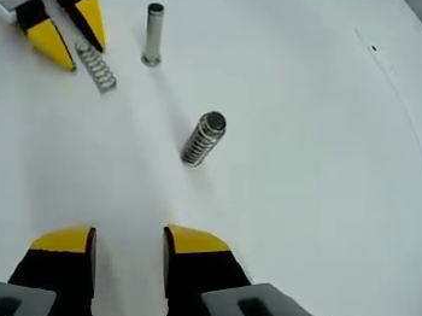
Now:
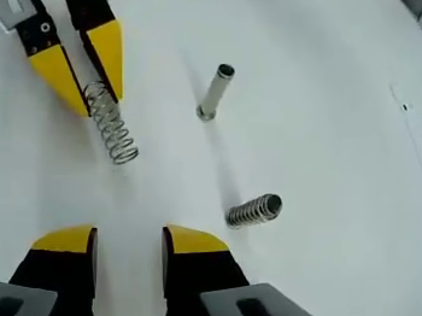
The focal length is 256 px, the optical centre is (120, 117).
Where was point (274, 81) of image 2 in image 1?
[222, 26]
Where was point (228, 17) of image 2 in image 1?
out of view
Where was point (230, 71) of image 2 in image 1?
[160, 8]
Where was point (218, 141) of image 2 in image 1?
[165, 83]
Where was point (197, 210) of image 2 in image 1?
[148, 150]
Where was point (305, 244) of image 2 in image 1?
[277, 180]
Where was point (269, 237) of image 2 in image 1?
[233, 173]
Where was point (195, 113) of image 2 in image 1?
[142, 61]
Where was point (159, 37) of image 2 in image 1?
[104, 1]
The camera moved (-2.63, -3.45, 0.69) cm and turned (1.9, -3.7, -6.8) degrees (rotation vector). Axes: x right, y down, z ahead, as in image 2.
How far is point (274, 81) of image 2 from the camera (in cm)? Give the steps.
Match in image 1: (222, 26)
Lens distortion: too large to triangulate
Depth by eye ≈ 22.1 cm
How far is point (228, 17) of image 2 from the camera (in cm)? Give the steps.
Match in image 1: out of view, so can't triangulate
Depth by eye ≈ 26.6 cm
